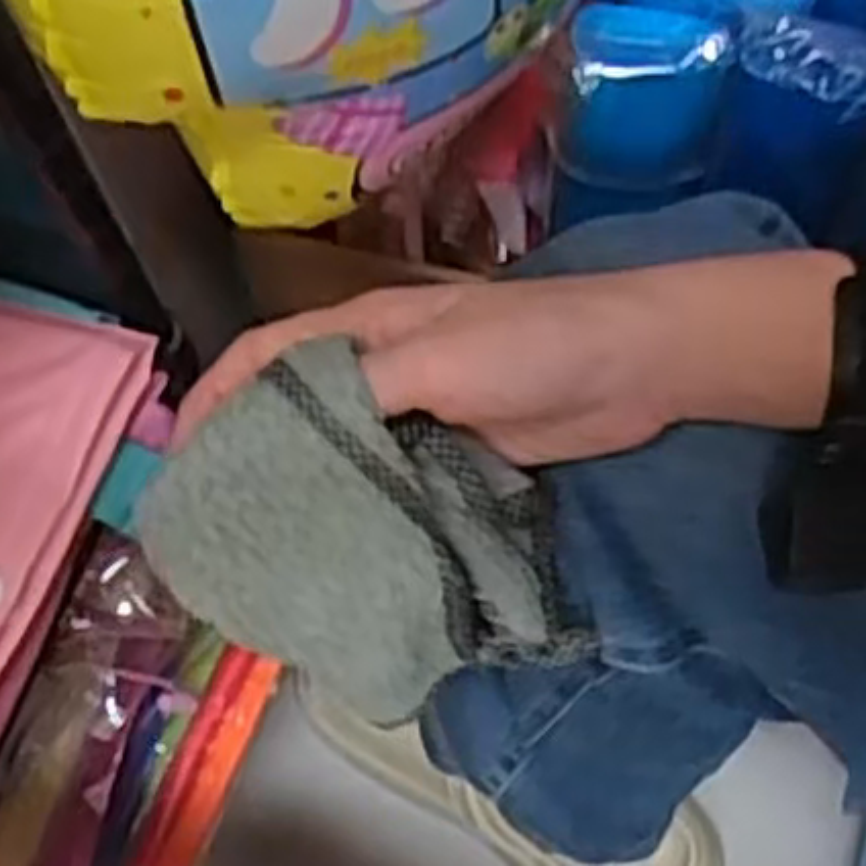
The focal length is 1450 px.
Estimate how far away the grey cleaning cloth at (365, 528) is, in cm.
42.8
